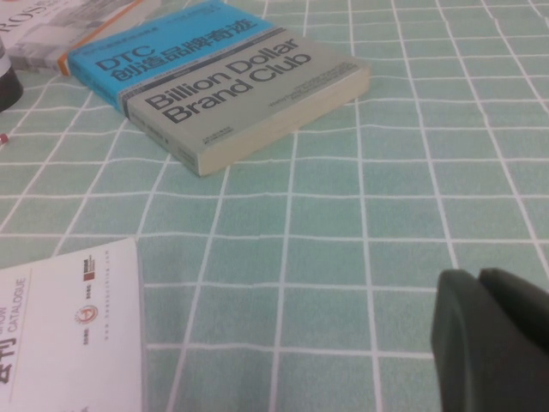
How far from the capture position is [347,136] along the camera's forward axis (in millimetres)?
414

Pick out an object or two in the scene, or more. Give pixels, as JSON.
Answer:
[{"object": "holder", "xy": [8, 87]}]

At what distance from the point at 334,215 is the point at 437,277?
79mm

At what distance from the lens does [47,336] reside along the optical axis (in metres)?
0.272

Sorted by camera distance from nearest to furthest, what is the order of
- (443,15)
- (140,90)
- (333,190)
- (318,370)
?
(318,370) < (333,190) < (140,90) < (443,15)

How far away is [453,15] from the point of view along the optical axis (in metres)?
0.581

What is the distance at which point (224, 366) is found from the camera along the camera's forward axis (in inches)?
10.38

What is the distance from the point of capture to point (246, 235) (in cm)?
33.5

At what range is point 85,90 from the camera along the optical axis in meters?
0.510

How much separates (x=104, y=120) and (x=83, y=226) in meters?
0.143

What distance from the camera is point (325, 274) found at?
306mm

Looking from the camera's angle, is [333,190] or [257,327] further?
[333,190]

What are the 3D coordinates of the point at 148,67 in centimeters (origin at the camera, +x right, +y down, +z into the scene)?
(-11.1, -13.5, 48.5)

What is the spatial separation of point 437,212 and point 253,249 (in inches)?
4.81

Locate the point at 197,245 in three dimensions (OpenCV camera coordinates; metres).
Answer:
(-0.045, 0.021, 0.332)

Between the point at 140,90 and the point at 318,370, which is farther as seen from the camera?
the point at 140,90

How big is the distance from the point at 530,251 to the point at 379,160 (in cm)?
12.2

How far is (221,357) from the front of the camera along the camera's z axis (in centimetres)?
26.7
